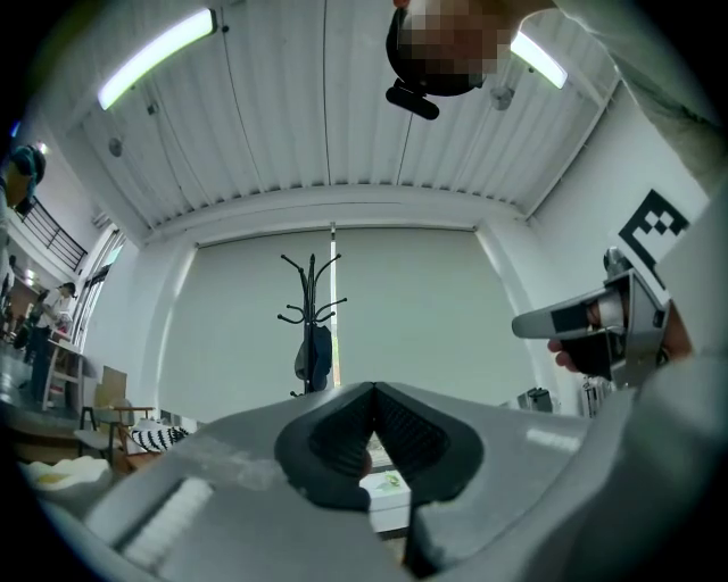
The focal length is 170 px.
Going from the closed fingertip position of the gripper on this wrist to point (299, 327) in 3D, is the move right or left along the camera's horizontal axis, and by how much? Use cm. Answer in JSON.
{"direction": "left", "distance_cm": 51.9}

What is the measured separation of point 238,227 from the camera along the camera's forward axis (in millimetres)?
1560

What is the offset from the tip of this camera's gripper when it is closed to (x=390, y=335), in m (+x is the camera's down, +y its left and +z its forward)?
(0.262, -0.167, 1.134)

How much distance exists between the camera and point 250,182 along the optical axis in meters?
1.404

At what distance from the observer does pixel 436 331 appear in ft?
4.179

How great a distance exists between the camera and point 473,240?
5.869 ft

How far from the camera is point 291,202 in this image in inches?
60.05

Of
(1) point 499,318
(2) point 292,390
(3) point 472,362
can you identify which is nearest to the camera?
(2) point 292,390

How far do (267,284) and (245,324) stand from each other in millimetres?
392

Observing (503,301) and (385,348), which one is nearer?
(385,348)

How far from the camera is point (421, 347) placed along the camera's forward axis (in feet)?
3.979

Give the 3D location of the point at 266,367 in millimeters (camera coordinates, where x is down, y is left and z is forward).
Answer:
(538, 727, 1080)

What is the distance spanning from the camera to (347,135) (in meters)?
1.175

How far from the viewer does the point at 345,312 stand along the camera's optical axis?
4.307ft

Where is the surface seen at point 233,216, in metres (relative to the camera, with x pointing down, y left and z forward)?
(-0.847, 1.460, 1.501)

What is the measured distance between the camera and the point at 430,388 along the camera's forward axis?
1.077 metres

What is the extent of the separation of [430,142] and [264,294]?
6.757ft

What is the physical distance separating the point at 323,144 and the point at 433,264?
1.518 meters

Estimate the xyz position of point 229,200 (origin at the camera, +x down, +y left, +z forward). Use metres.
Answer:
(-1.076, 1.589, 1.511)

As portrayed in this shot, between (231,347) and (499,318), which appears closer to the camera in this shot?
(231,347)

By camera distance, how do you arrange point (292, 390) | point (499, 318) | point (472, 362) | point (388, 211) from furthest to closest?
point (388, 211) > point (499, 318) > point (472, 362) > point (292, 390)

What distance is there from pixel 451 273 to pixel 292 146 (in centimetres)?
189.2

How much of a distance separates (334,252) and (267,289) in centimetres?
69.0

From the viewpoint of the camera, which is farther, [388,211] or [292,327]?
[388,211]

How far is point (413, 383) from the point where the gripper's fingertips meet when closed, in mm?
1178

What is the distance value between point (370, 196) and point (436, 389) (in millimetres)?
1807

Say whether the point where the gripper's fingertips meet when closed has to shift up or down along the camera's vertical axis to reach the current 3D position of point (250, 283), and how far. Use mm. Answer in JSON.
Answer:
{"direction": "up", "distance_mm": 145}
